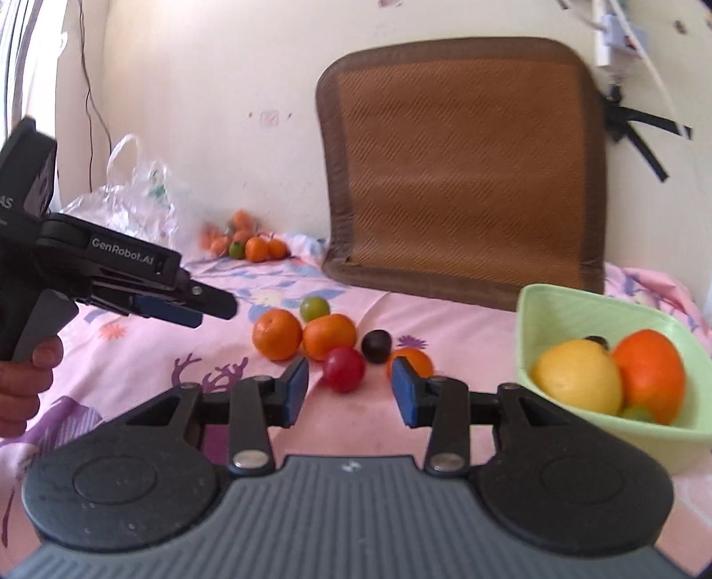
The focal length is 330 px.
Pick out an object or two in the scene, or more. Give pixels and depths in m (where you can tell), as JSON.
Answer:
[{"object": "plastic bag", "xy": [129, 200], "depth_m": 0.467}, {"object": "dark plum", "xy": [376, 345], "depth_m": 0.238}, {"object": "green fruit", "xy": [315, 307]}, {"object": "green bowl", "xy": [578, 307], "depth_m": 0.235}, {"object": "bed sheet", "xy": [356, 427], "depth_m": 0.182}, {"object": "red fruit", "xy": [343, 369], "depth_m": 0.206}]

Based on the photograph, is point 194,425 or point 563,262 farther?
point 563,262

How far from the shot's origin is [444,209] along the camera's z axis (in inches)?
15.77

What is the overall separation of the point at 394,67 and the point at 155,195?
0.423 metres

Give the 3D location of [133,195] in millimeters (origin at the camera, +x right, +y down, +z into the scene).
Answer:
(-367, -155, 467)

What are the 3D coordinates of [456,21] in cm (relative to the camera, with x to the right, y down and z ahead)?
(14.0, -34.1, 30.9)

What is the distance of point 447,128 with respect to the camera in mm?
364

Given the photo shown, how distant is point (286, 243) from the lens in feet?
1.614

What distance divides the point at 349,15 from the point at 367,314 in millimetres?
410

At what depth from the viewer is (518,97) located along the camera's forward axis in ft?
1.018

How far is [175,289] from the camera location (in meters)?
0.151

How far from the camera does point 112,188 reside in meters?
0.446

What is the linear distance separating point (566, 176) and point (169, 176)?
1.895ft

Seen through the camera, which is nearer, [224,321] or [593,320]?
[593,320]

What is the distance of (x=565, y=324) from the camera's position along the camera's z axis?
0.241 metres

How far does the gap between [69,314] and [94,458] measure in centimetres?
14.9

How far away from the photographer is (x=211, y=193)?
557 millimetres

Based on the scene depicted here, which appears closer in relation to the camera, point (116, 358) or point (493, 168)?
point (116, 358)
